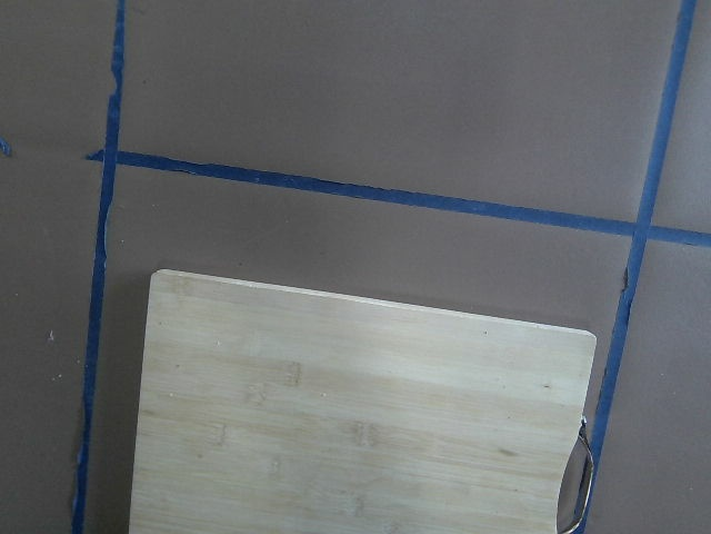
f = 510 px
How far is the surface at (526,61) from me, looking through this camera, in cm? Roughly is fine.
About 37cm.
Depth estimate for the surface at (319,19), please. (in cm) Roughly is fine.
About 37cm.
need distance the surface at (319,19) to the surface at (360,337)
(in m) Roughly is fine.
About 0.23m.
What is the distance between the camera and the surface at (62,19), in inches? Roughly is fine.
About 15in.
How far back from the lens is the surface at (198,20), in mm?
About 375mm.
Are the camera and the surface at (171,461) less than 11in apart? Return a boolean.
False
